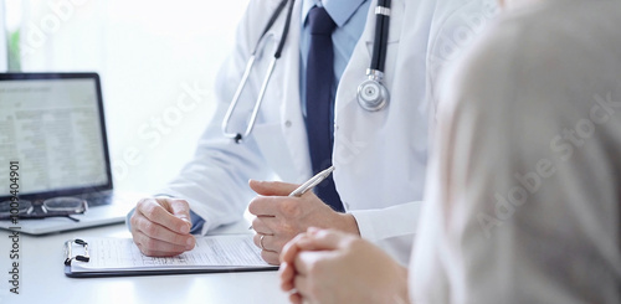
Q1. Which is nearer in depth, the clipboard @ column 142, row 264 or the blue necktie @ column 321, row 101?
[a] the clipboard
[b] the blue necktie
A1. a

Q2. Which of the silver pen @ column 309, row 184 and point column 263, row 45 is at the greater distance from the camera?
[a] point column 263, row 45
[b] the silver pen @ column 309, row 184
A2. a

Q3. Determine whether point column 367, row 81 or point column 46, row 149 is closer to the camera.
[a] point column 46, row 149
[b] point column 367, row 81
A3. b

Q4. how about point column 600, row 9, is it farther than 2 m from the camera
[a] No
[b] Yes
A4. a

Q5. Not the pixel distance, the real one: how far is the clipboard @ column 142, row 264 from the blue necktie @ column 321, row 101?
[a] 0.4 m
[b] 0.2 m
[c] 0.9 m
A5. a

